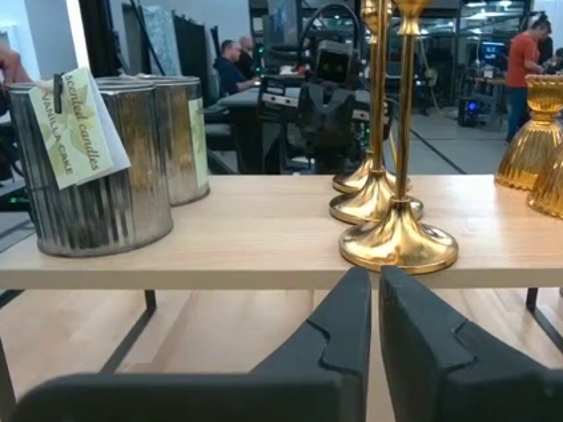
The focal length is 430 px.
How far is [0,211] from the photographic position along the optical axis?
279mm

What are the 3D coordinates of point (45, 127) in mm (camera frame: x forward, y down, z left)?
(235, -43, 119)

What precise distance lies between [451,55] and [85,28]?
5.045 meters

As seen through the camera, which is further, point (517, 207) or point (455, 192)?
point (455, 192)

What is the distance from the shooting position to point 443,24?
15.839 ft

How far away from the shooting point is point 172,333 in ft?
1.423

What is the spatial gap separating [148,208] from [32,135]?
0.224 ft

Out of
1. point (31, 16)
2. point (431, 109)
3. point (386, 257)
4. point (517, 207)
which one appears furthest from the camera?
point (431, 109)

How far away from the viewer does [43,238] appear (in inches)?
10.26

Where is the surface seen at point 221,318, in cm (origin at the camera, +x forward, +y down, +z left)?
(45.3, 11.0, 5.9)

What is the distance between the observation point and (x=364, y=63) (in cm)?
58.4

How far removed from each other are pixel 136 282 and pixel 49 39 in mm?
5514

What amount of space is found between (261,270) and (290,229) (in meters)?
0.058

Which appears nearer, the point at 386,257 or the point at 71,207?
the point at 386,257

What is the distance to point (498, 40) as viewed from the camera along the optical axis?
4297 millimetres

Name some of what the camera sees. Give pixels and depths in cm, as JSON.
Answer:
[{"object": "gold holders", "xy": [398, 240], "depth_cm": 22.3}]

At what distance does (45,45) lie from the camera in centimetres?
484.6

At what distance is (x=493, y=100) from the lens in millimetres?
5352
